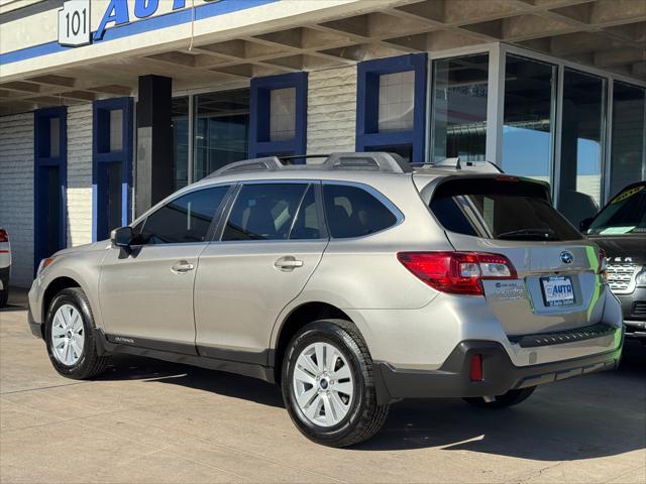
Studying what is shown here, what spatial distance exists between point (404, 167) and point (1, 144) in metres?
14.9

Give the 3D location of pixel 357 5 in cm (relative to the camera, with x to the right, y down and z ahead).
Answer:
(35, -238, 842)

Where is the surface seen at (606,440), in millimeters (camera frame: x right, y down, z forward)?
(1971, 1381, 5824)

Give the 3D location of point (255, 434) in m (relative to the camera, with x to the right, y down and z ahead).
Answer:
(-0.45, 1.29, 5.63)

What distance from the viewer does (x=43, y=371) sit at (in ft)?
25.1

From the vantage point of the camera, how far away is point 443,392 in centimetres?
485

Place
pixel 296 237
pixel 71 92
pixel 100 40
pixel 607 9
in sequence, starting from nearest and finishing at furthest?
pixel 296 237 → pixel 607 9 → pixel 100 40 → pixel 71 92

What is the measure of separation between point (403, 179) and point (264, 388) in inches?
104

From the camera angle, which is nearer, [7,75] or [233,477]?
[233,477]

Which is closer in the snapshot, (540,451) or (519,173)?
(540,451)

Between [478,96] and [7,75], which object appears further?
[7,75]

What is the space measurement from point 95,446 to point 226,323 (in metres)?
1.23

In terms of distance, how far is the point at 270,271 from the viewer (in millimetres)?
5664

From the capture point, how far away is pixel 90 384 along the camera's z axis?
7117 millimetres

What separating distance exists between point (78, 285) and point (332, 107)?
572 centimetres

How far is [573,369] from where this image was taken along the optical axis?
5.21m

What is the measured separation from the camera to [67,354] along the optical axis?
7320 millimetres

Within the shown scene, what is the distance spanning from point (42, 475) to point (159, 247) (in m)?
2.31

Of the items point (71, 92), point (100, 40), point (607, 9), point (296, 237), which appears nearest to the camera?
point (296, 237)

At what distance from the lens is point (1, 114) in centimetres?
1808

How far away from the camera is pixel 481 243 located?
4.95m

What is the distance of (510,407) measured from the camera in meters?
6.67

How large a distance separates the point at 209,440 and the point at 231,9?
227 inches
